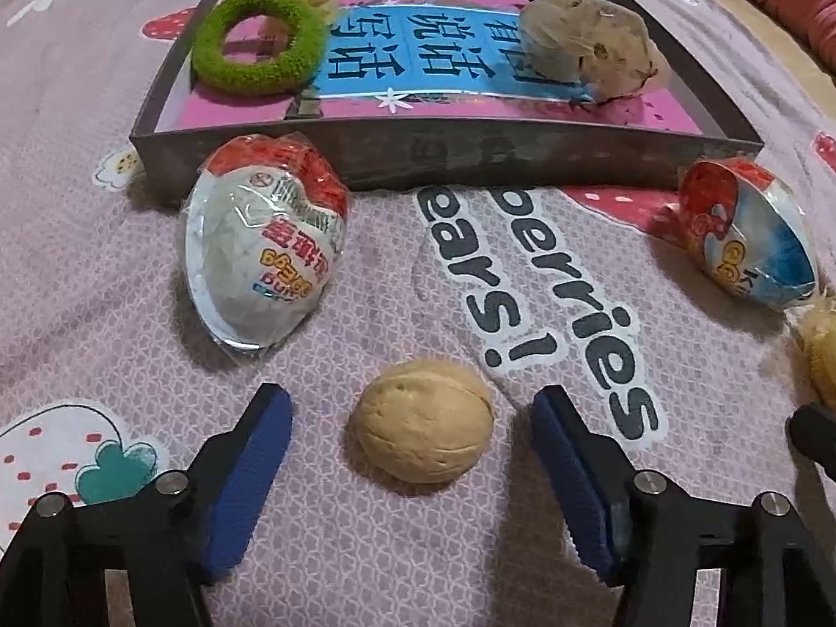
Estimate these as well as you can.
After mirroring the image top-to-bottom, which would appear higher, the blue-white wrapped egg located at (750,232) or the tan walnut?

the tan walnut

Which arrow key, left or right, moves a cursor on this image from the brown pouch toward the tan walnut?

left

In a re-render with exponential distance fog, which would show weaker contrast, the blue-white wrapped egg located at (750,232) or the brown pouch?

the brown pouch

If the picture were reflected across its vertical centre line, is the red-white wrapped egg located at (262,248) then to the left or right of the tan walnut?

right

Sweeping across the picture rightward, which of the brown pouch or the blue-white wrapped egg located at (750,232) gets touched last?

the blue-white wrapped egg

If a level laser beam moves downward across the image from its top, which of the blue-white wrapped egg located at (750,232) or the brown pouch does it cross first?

the brown pouch

